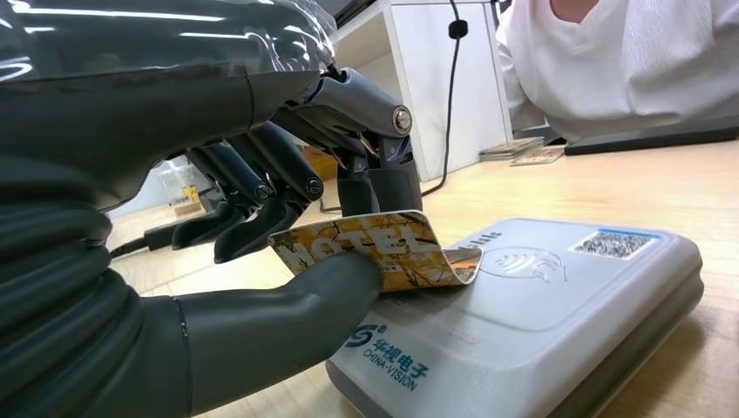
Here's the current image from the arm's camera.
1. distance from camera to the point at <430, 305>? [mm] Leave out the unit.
126
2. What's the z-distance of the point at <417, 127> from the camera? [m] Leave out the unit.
0.502
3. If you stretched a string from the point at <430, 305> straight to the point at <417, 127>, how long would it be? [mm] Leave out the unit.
405
